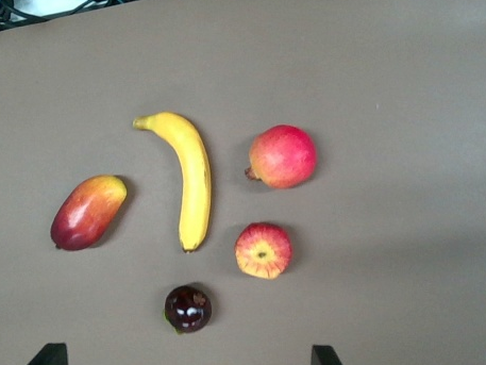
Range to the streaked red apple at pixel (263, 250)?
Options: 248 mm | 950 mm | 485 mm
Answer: 485 mm
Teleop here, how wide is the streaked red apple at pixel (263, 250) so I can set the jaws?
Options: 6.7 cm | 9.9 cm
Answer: 6.7 cm
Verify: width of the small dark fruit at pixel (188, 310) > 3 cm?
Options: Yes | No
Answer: Yes
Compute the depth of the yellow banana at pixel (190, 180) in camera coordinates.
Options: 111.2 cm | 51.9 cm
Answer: 51.9 cm
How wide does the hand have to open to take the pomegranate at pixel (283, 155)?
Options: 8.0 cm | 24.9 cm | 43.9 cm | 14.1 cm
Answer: 8.0 cm
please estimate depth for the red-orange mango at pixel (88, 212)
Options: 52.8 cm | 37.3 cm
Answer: 52.8 cm
